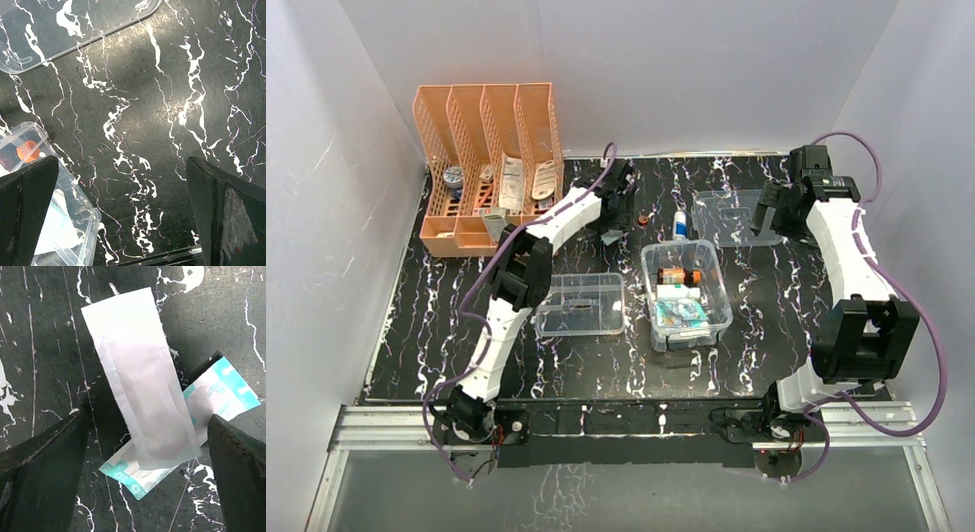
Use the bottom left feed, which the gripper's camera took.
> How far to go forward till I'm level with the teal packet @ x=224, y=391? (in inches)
0.3 inches
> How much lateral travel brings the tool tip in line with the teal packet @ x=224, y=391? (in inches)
Right: 1.6 inches
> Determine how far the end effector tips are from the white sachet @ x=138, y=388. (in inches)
1.0 inches
